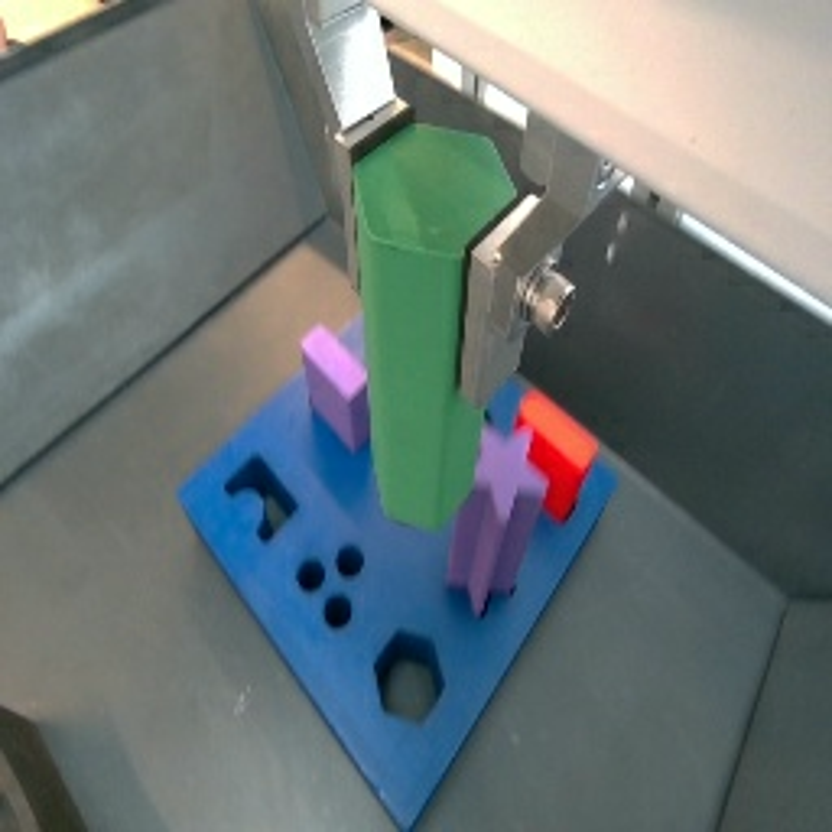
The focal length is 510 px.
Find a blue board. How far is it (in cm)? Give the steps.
Pixel: (346, 593)
Edges: (202, 466), (514, 654)
Size in the image = √((514 - 202)² + (654 - 466)²) = 364 px
Real size ≈ 23.9 cm
Depth = focal length · real size / size in the image = 510 · 23.9 / 364 = 33.5 cm
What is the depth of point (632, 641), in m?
0.370
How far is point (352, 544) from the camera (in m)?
0.347
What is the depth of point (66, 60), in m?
0.444
